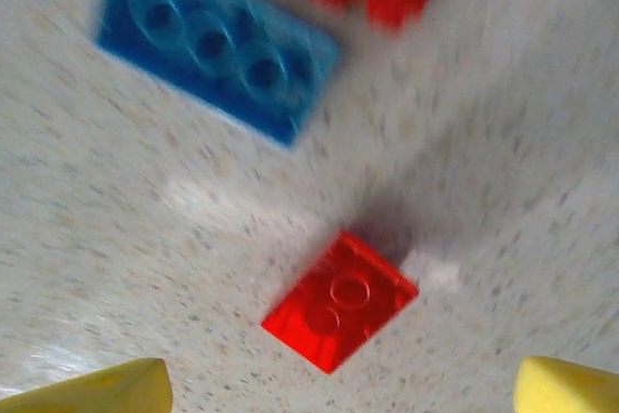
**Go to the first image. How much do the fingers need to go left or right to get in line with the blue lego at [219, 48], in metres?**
0.033m left

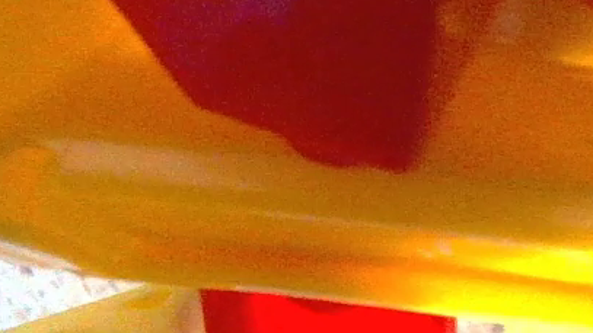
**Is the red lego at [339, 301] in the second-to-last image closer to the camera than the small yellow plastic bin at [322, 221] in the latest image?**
No

